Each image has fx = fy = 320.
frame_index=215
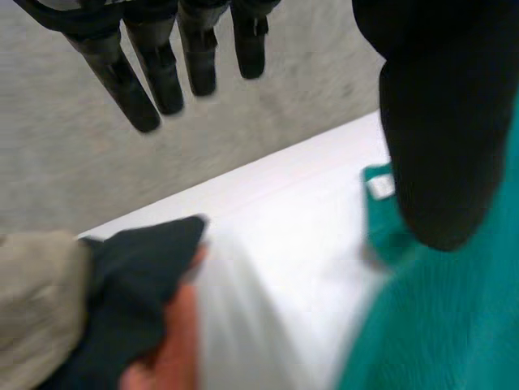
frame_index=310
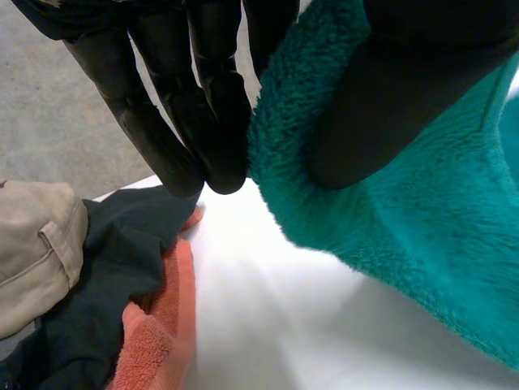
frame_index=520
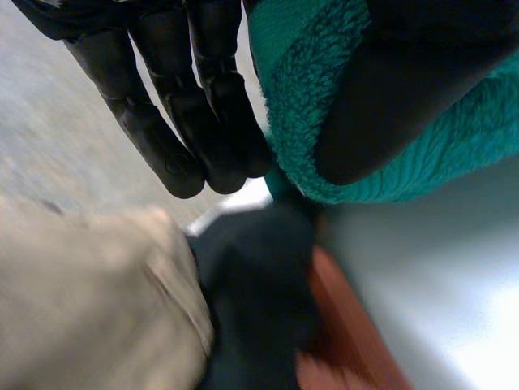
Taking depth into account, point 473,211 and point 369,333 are 132mm apart.
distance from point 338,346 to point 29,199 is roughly 531mm
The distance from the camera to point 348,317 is 217mm.
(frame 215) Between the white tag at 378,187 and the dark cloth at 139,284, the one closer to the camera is the dark cloth.
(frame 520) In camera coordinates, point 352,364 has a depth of 189mm.
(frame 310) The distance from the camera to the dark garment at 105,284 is 270mm.
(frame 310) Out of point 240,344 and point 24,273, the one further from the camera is point 240,344.
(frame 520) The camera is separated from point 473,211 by 251mm.
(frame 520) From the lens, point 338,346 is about 201mm away.
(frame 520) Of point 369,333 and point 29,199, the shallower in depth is point 369,333.
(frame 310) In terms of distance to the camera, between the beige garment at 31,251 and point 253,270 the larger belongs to point 253,270.
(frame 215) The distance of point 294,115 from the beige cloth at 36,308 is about 579mm.
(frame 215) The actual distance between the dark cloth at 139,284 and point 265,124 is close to 455mm.
